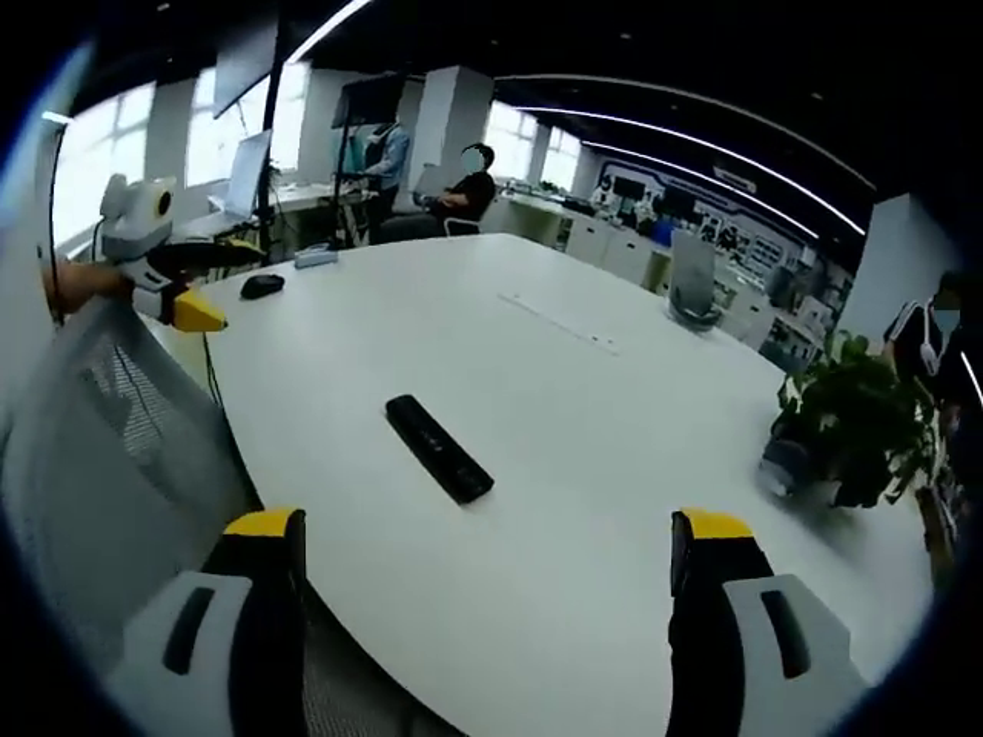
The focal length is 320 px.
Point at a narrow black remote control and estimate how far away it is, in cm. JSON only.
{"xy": [435, 449], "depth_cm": 31.8}
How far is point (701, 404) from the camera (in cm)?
49.1
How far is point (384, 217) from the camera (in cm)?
231.5
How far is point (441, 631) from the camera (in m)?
0.181
